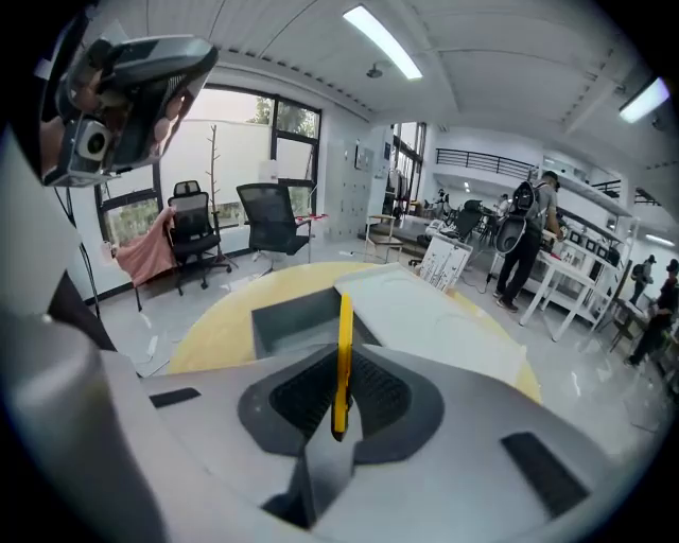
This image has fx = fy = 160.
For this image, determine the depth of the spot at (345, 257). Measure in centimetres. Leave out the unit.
249

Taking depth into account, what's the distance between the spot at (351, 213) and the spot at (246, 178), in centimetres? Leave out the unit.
202

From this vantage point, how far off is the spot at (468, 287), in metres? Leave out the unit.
1.84

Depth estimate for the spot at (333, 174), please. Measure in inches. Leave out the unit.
107

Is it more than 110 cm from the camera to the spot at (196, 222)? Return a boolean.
true

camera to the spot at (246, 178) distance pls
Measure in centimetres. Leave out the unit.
219

